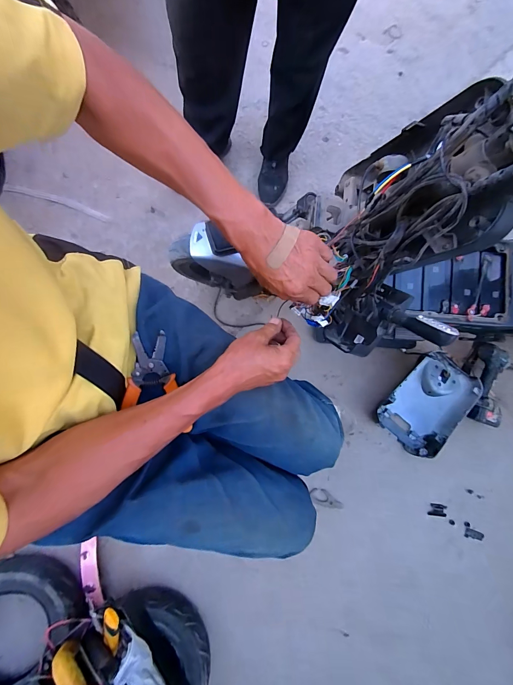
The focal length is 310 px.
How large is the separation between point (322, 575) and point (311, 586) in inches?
1.47

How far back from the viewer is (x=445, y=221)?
331 mm

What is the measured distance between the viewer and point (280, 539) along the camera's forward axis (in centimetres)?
46.2

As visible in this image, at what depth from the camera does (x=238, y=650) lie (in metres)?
0.837

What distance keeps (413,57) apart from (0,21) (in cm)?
162.5

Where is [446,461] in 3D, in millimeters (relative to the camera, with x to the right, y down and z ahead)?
(578, 357, 950)

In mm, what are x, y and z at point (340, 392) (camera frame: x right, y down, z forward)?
(273, 157, 1004)

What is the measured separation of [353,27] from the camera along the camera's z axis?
1.206 meters

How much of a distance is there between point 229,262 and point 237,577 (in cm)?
82.6

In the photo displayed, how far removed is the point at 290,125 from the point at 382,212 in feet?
2.237

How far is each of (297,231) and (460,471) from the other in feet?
3.119

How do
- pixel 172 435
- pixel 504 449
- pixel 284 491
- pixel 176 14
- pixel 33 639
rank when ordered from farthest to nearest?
pixel 504 449, pixel 33 639, pixel 176 14, pixel 284 491, pixel 172 435

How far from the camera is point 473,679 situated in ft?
2.696

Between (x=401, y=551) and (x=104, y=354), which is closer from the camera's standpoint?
(x=104, y=354)

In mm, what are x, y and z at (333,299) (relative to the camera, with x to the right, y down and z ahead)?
(119, -68, 472)

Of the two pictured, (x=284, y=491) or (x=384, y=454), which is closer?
(x=284, y=491)

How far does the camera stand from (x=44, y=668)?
0.715m

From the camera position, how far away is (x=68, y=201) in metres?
1.074

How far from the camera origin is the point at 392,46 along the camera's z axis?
1212 millimetres

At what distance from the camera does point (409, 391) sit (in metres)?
0.980

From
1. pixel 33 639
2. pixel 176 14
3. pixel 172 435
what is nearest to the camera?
pixel 172 435

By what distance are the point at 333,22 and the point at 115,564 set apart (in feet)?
4.341

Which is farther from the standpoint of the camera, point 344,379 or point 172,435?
point 344,379
